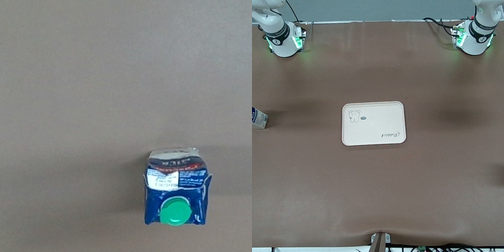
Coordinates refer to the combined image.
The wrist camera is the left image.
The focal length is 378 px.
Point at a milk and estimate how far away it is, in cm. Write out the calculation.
Location: (177, 191)
Edge pixels: (145, 186), (208, 186)
Apparent size = 208 − 145 = 63 px
Real size ≈ 6.9 cm
Distance from the camera = focal length × real size / apparent size = 378 × 6.9 / 63 = 41.4 cm
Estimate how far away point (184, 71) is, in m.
0.570
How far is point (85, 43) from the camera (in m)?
0.567
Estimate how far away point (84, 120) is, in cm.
59.6
